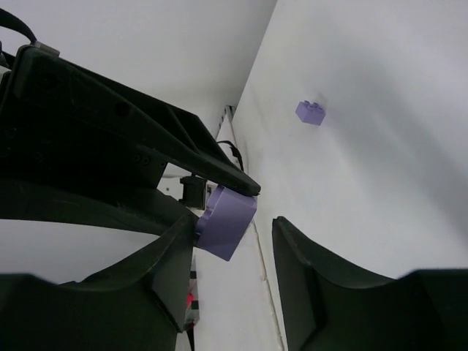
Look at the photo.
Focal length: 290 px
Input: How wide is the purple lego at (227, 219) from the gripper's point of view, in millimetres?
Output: Roughly 22 mm
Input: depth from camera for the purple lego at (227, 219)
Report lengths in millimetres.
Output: Roughly 143 mm
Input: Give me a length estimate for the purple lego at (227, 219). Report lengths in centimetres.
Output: Roughly 3.3 cm
